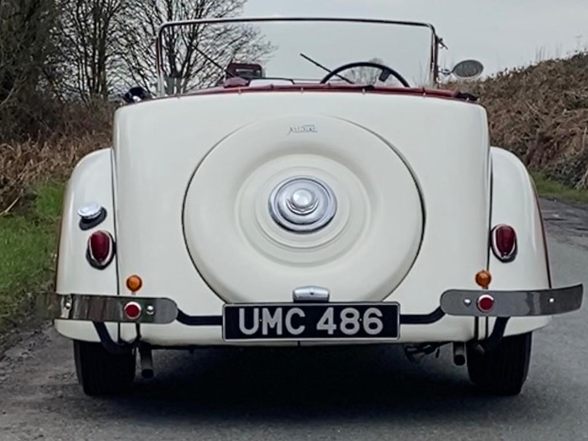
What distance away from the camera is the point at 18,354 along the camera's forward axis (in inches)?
252

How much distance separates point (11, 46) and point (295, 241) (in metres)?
17.4

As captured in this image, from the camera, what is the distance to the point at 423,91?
16.5 ft

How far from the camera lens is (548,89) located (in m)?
27.0

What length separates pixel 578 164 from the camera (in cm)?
2088

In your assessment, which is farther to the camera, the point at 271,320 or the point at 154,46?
the point at 154,46

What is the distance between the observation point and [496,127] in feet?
88.8

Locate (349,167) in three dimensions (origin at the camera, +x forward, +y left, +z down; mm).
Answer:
(4656, -214, -205)

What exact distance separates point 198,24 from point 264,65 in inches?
18.3

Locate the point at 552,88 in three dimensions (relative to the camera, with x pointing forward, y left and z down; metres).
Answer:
(27.05, -5.84, -2.98)

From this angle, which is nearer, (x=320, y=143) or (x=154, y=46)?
(x=320, y=143)

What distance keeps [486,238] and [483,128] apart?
0.45 m

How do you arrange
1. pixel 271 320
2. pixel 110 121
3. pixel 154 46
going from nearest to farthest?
pixel 271 320 → pixel 154 46 → pixel 110 121

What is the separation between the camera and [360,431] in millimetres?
4699

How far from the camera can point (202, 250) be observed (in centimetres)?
455

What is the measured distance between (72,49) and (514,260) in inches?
918

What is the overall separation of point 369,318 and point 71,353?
249 centimetres

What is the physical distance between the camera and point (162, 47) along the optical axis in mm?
7152

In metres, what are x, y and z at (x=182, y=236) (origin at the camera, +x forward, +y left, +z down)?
(4.60, 0.43, 0.06)

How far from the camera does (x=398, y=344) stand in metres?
4.62

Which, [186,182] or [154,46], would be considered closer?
[186,182]

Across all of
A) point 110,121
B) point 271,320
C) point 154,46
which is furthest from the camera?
point 110,121

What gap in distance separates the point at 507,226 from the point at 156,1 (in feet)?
98.4
